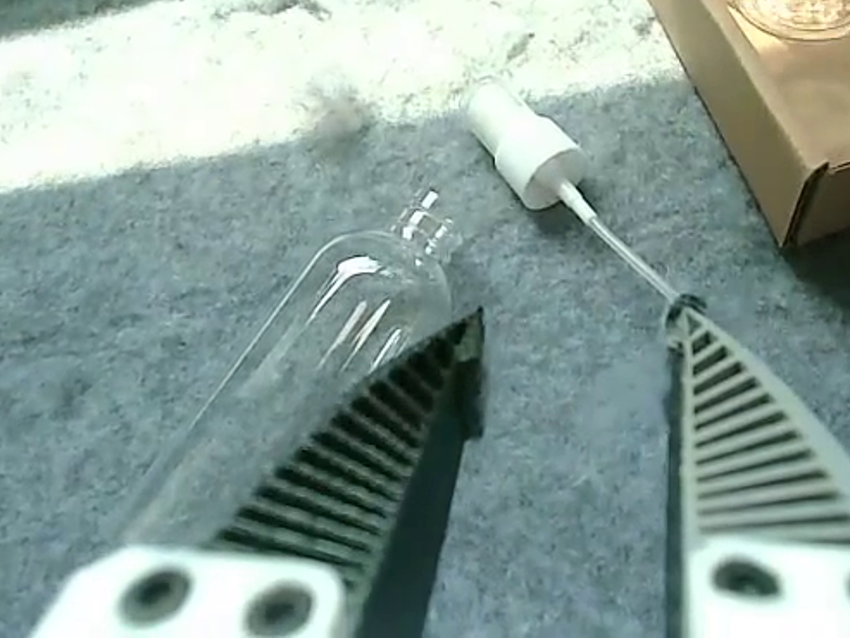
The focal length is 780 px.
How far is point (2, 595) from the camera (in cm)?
20.8
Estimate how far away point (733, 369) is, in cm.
11.3
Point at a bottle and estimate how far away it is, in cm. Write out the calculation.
Position in the image: (371, 293)
Opposite edges: (118, 528), (450, 224)
Span in pixels = √((450 - 118)² + (528 - 224)²) = 450 px
Actual span ≈ 12.3 cm
Distance from the camera = focal length · actual span / span in pixels = 780 · 12.3 / 450 = 21.3 cm
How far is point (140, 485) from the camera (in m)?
0.215
